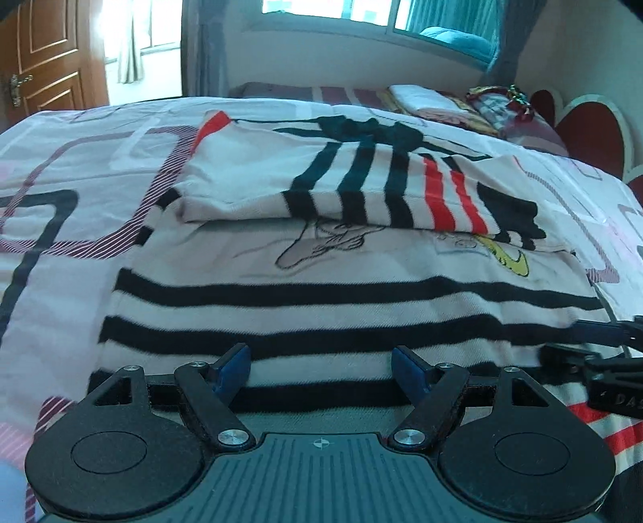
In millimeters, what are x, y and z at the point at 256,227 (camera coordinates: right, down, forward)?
(-50, -39, 216)

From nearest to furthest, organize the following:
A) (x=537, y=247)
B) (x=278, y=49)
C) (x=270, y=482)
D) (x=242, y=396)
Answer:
(x=270, y=482), (x=242, y=396), (x=537, y=247), (x=278, y=49)

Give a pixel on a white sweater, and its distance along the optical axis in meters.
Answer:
[321,297], 0.185 meters

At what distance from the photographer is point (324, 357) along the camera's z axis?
0.160m

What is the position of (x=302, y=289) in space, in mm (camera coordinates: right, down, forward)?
(-15, 5, 189)

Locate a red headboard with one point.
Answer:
(586, 133)

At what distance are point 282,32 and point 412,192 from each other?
1.730 m

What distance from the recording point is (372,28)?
1.331 meters

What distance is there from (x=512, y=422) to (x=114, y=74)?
12.682 feet

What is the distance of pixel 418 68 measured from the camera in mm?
1514

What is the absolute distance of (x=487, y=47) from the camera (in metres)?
1.554

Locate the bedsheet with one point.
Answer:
(80, 169)

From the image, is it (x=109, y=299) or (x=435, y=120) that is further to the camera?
(x=435, y=120)

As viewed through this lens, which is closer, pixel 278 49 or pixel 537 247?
pixel 537 247

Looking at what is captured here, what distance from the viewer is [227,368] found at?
11.2 centimetres

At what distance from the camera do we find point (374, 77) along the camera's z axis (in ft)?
5.096

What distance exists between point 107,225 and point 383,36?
191.9 centimetres

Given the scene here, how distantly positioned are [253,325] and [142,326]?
0.222 ft

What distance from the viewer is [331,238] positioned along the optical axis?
0.724ft

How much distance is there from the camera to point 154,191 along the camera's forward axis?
0.245 m
